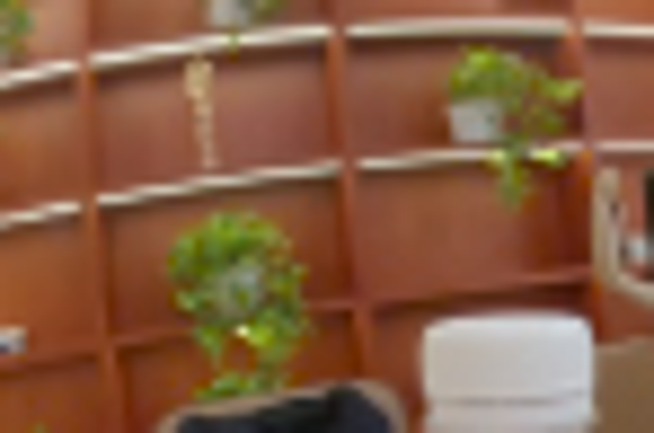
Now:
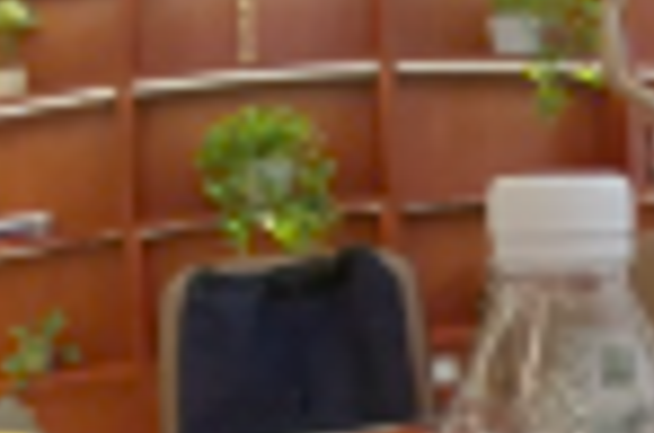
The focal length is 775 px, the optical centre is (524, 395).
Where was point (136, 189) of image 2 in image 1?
[108, 302]
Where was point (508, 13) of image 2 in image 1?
[465, 100]
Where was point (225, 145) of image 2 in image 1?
[194, 256]
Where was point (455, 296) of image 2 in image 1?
hidden
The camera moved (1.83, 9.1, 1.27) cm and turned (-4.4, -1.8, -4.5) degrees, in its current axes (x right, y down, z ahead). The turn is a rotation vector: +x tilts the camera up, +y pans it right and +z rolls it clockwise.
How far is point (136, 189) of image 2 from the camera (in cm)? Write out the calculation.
Match in image 1: (108, 302)
Lens distortion: too large to triangulate
Depth ≈ 210.9 cm
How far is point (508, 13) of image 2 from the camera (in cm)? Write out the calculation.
Match in image 1: (465, 100)
Lens distortion: too large to triangulate
Depth ≈ 220.3 cm
